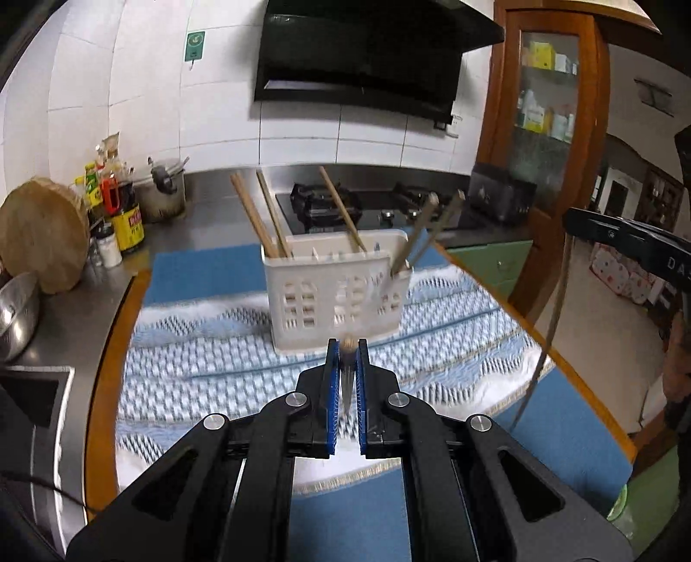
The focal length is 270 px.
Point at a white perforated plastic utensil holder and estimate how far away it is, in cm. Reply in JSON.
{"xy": [334, 289], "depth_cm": 31.3}
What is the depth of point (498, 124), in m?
1.123
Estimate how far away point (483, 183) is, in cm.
103.9
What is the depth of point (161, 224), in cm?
70.5
